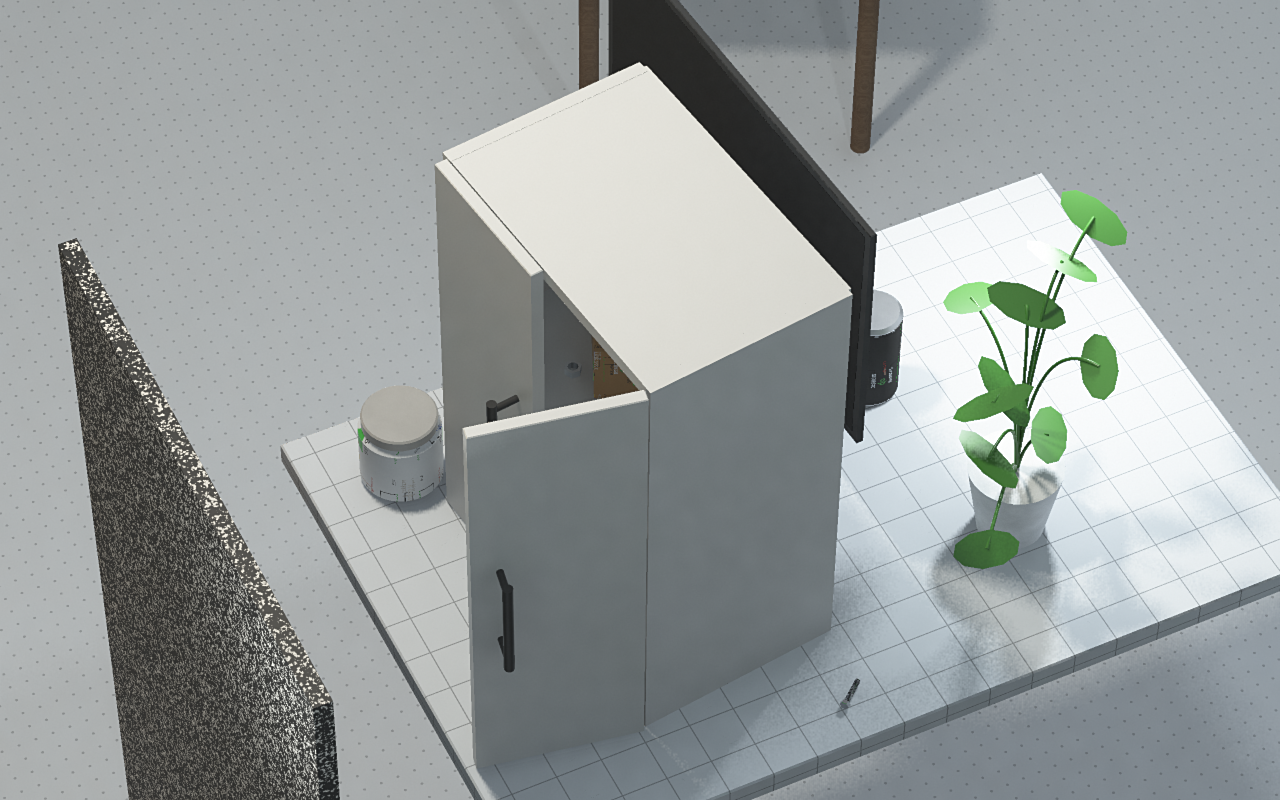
please estimate depth for the jar at <400, 443>
Answer in m. Roughly is fine.
4.8 metres.
Which sits in front relative to the camera, the point at <563, 732> or the point at <395, 670>?
The point at <563, 732>.
Check which of the point at <446, 438> and the point at <370, 117> is farther from the camera.
The point at <370, 117>.
What is the distance between the camera and the point at <269, 242>, in m? Roughly is fine.
6.4 metres.
Along the viewing direction, how far away is the point at <692, 625>, in m? Roughly is fine.
4.6 metres.
What distance is the point at <1225, 66> from the camera at, in m? Roughly is fine.
6.6 metres.
